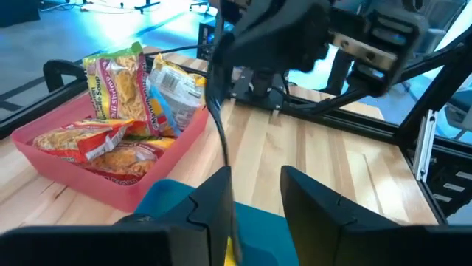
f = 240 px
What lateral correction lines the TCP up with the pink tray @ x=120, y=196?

Close to 15.3 centimetres left.

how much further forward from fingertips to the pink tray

It's 14.9 centimetres.

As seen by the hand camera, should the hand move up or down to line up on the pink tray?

Shift down, then it points at the pink tray.

